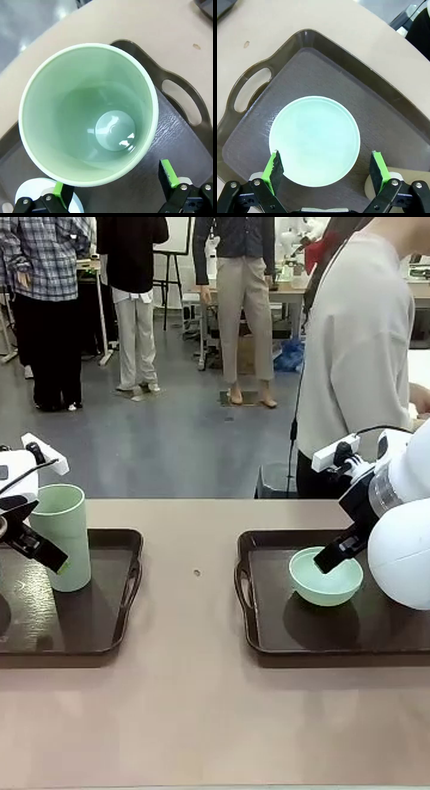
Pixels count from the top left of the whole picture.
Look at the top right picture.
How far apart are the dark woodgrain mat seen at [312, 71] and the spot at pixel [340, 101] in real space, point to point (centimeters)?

6.8

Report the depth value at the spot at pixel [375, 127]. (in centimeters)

25.9

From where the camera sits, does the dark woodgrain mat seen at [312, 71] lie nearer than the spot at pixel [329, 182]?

nope

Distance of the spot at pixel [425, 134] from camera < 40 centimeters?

yep

